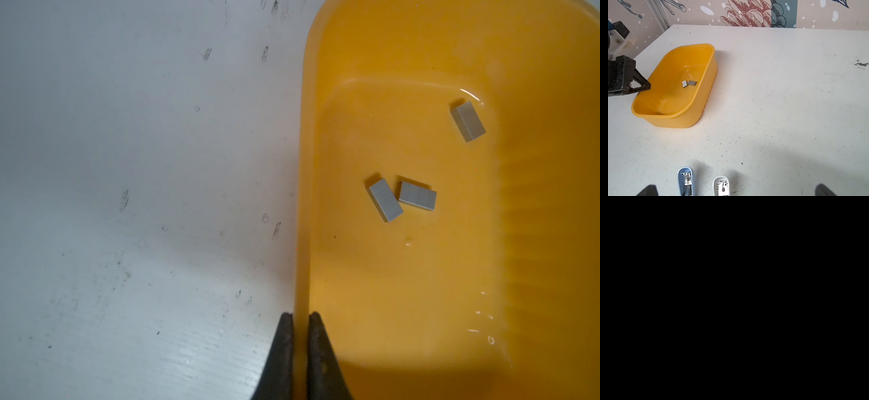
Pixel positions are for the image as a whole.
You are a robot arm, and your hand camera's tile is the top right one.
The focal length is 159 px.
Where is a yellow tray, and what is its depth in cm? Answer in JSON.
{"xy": [677, 120], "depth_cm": 33.9}
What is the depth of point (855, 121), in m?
0.299
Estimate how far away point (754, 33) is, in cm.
56.8
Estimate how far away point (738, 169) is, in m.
0.293
